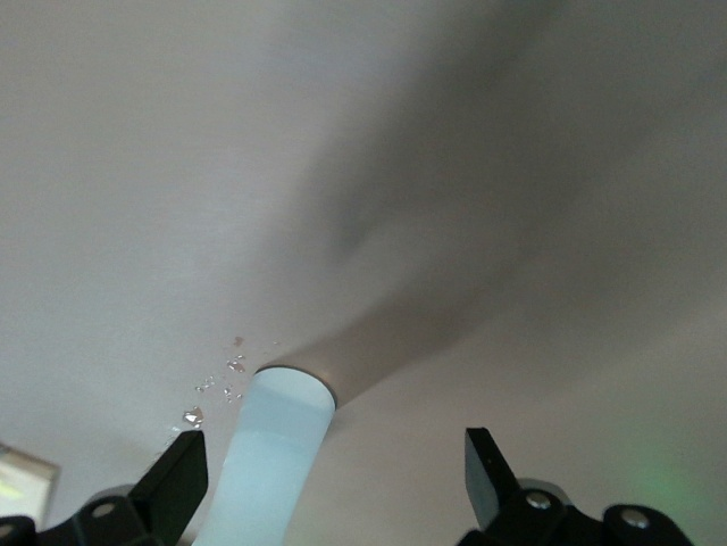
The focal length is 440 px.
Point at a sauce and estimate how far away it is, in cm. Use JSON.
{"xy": [273, 449], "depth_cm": 27.7}
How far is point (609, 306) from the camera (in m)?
0.247
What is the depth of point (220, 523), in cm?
24.2
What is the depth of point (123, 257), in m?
0.290
